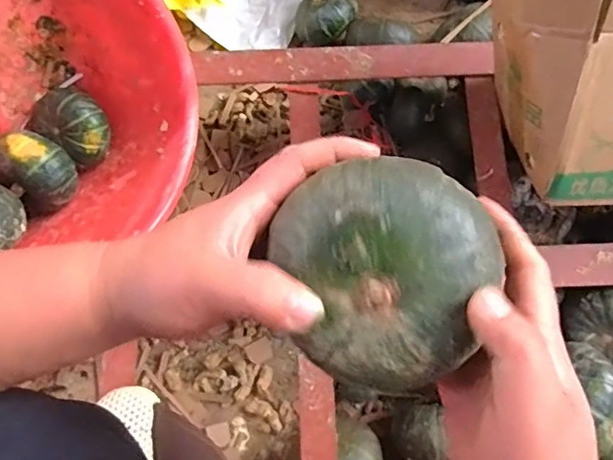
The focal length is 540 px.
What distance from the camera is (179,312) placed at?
0.785 feet

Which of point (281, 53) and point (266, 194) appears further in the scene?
point (281, 53)

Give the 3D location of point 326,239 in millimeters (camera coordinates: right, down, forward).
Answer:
(9, 4, 229)

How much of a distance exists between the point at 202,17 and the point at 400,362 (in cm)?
79.2

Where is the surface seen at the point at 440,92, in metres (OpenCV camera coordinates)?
(0.207, -0.213, 0.820)

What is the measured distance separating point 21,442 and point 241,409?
0.527 m

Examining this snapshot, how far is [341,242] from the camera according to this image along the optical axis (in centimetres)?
22.8

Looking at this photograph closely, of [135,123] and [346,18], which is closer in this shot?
[135,123]

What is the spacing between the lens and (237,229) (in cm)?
24.9

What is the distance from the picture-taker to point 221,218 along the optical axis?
25.0 cm

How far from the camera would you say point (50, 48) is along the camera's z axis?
0.650 metres

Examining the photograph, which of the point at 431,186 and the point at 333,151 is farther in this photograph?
the point at 333,151

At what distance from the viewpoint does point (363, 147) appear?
0.870 ft

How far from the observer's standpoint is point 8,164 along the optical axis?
62.6cm

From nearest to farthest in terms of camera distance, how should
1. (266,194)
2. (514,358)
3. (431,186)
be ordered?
1. (514,358)
2. (431,186)
3. (266,194)

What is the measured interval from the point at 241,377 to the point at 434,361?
1.832 feet

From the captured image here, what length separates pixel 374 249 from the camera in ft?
0.743

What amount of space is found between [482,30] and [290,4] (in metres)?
0.323

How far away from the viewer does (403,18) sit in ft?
2.975

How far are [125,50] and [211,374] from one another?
1.463 ft

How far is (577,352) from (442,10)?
591 mm

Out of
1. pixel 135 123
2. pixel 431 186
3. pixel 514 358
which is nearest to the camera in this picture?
pixel 514 358

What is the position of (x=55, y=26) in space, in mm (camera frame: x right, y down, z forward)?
(-302, -245, 635)
